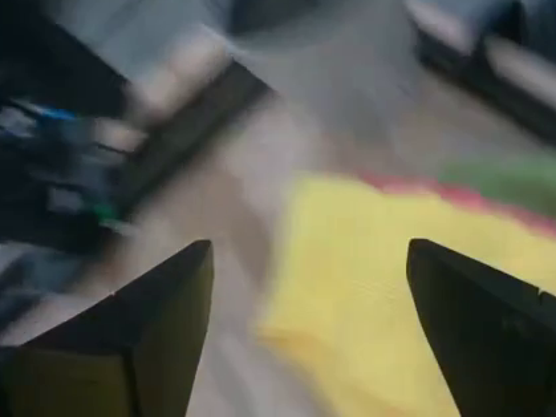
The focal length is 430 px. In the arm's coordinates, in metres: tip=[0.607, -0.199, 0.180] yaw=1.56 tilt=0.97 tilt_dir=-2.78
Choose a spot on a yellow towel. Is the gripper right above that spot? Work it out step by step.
Yellow towel: pixel (361, 278)
Where the gripper would land: (391, 317)
Gap right in the picture ~ -0.010 m
Gap up in the picture ~ 0.018 m
Picture right, in the arm's axes = (cos(yaw), sin(yaw)) = (cos(1.56), sin(1.56)) = (0.011, 1.000)
Picture up, in the arm's axes = (-sin(yaw), cos(yaw)) = (-1.000, 0.011)
Move = gap right * picture right + gap up * picture up = -0.010 * (0.011, 1.000) + 0.018 * (-1.000, 0.011) = (-0.018, -0.010) m
New position = tip + move = (0.607, -0.199) + (-0.018, -0.010) = (0.589, -0.209) m
Distance to move = sqrt((-0.018)**2 + (-0.010)**2) = 0.021 m
Lined up (within 0.02 m)? 0.021 >= 0.02, so no
